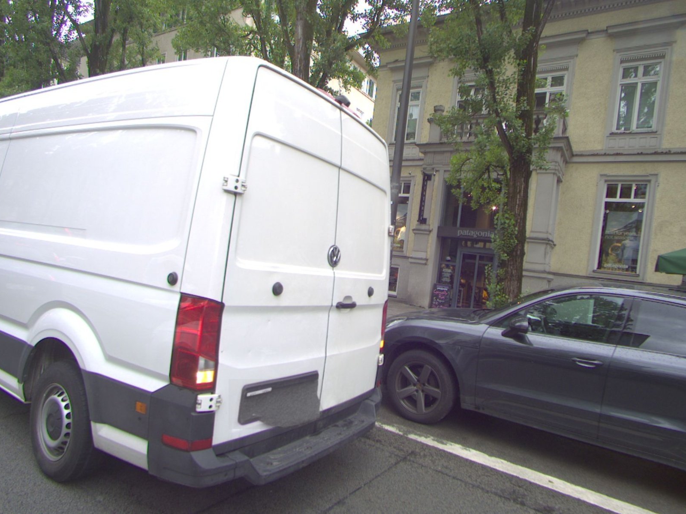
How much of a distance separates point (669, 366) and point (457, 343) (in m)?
1.70

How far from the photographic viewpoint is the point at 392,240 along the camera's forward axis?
3474mm

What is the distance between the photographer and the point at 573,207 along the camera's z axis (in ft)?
45.2

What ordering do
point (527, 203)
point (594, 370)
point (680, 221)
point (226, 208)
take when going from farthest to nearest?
point (680, 221), point (527, 203), point (594, 370), point (226, 208)

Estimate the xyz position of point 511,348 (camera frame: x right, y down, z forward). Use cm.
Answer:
(156, 82, 382)

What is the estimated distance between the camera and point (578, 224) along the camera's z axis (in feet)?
44.8

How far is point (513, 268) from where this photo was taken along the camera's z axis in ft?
28.1

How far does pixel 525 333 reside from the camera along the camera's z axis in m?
3.72

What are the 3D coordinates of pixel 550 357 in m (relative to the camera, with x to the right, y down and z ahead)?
(1.85, 0.86, 3.65)

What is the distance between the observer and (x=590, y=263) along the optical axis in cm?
1340

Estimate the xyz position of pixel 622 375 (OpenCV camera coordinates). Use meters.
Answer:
(2.29, 0.93, 3.33)

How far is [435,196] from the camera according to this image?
14.9 m

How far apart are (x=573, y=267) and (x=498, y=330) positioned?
1147cm

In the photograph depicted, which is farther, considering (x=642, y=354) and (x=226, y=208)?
(x=642, y=354)

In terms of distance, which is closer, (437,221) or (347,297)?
(347,297)

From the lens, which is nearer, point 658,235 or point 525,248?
point 525,248

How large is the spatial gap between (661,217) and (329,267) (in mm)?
13816

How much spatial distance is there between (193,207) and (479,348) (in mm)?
2920

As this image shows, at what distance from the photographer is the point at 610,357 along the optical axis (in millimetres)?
3436

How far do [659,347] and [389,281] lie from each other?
225 centimetres

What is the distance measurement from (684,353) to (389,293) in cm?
246

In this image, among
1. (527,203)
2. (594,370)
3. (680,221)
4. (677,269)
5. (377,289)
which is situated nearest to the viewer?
(377,289)

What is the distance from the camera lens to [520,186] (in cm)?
850
